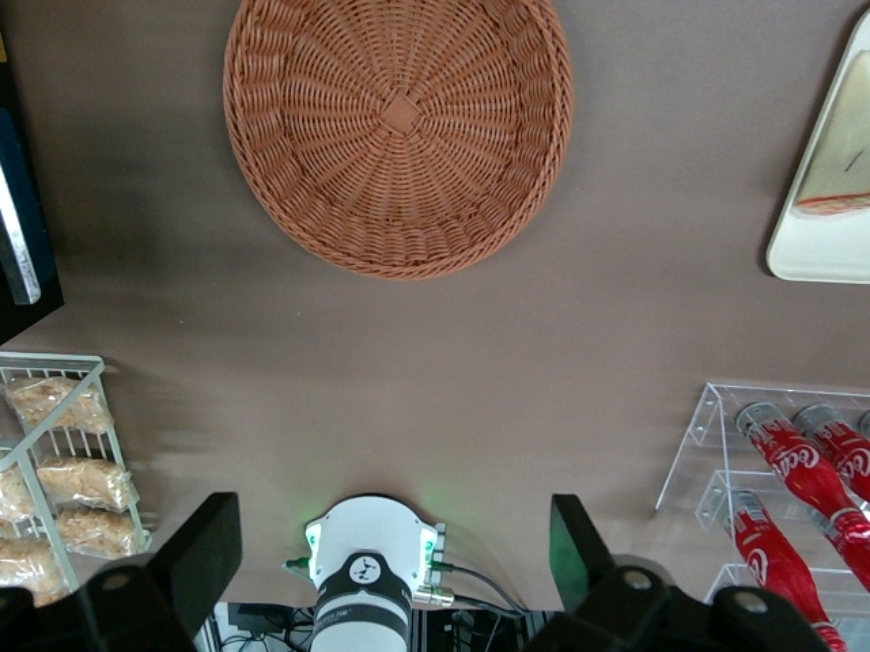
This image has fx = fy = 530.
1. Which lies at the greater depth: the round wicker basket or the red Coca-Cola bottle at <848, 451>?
the red Coca-Cola bottle
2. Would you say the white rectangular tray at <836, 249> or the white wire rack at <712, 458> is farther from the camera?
the white wire rack
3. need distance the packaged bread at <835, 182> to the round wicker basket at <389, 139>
around 417 millimeters
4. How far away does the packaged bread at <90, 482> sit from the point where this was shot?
around 656 millimeters
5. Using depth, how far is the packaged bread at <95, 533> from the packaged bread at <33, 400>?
around 202 millimeters
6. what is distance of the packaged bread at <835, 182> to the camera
around 488 millimeters
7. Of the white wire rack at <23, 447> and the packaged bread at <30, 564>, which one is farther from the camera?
the packaged bread
